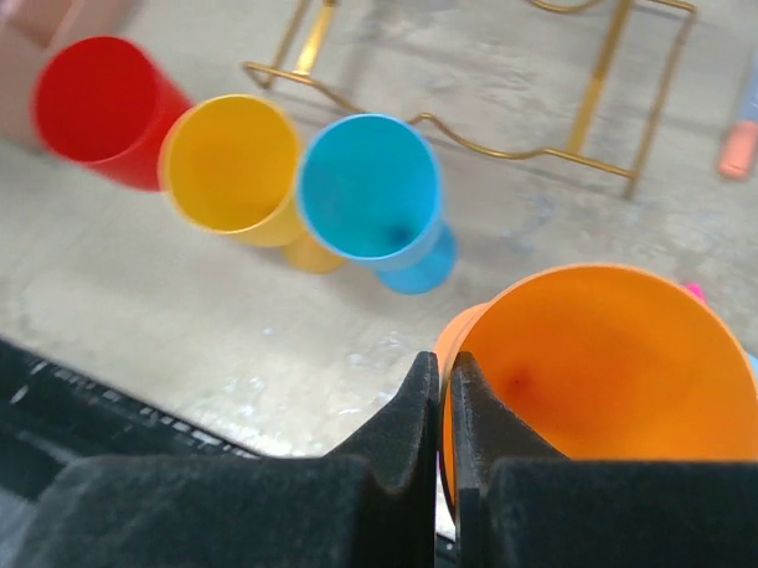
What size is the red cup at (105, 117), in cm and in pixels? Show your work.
True span ≈ 8.2 cm
Opposite edges: (84, 165), (137, 48)
Apparent span = √((137 − 84)² + (165 − 48)²) = 128 px
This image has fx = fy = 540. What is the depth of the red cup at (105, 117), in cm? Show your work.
Depth = focal length × true span / apparent span = 540 × 8.2 / 128 = 34.6 cm
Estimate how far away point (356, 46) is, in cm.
48.7
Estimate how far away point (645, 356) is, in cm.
16.0
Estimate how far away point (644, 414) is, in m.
0.164
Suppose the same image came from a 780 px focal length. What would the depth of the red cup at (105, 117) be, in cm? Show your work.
Depth = focal length × true span / apparent span = 780 × 8.2 / 128 = 50.0 cm
